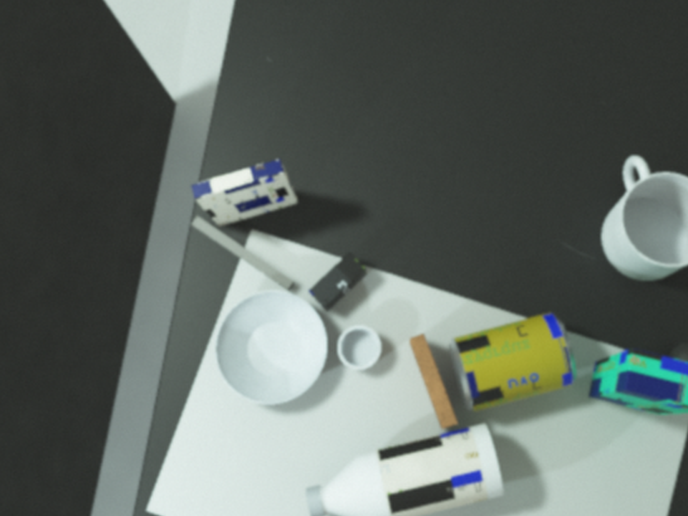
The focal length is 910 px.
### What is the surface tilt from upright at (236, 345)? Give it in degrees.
~51 deg.

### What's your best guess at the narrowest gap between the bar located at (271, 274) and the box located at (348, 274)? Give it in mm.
~21 mm.

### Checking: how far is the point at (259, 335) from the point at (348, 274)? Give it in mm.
~115 mm.

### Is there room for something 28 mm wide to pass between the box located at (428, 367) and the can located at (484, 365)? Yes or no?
No.

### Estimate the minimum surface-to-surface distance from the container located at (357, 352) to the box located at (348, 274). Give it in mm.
~30 mm.

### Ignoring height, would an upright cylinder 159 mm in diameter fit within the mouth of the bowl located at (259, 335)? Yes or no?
No.

